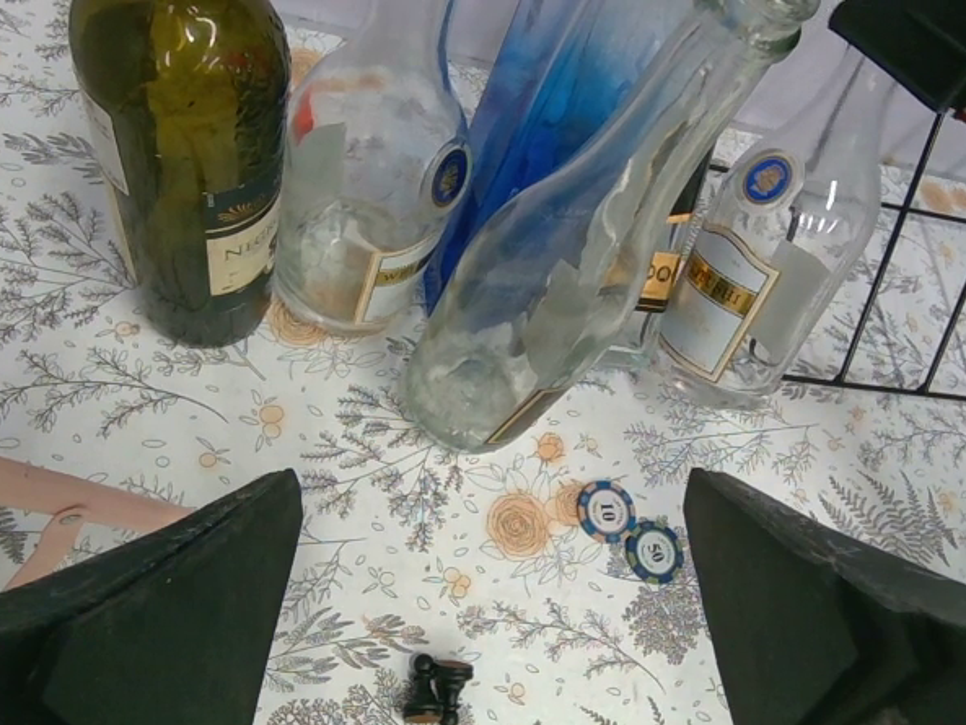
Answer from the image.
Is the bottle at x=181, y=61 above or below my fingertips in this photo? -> Above.
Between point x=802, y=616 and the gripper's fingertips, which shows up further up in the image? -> The gripper's fingertips.
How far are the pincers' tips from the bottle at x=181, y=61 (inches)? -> Roughly 7.5 inches.
